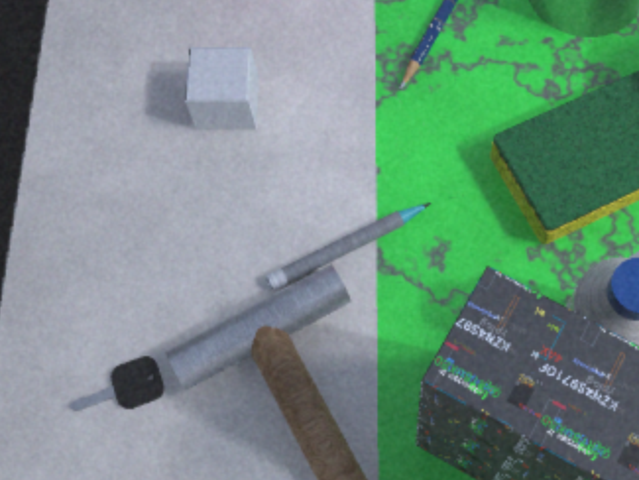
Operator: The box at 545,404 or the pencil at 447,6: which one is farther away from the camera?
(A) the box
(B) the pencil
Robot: (B)
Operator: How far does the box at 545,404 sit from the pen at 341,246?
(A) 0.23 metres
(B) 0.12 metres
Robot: (A)
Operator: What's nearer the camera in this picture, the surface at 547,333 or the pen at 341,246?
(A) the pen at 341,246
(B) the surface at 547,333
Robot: (B)
